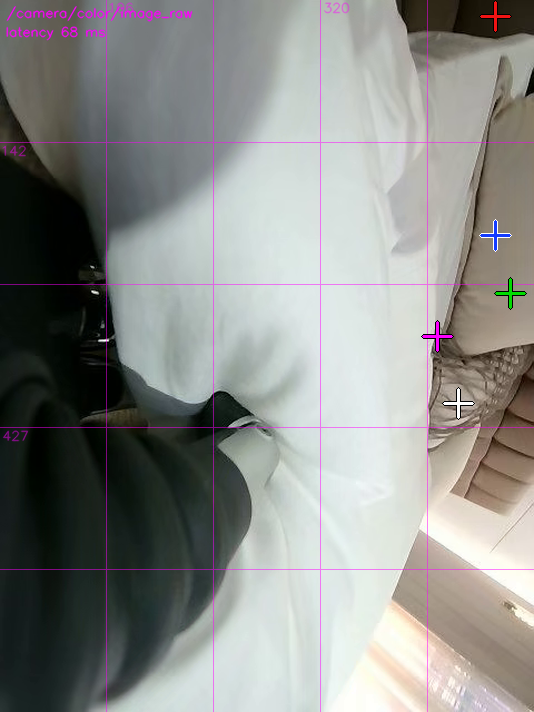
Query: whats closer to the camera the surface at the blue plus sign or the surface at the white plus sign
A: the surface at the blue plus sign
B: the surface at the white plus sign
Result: A
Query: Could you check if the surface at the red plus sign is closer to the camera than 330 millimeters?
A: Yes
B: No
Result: B
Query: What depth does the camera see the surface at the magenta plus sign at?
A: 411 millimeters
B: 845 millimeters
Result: B
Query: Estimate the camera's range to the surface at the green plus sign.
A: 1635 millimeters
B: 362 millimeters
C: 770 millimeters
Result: C
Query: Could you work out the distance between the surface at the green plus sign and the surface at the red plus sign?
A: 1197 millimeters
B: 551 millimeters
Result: B
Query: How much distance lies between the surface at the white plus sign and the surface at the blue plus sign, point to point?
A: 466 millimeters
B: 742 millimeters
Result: A
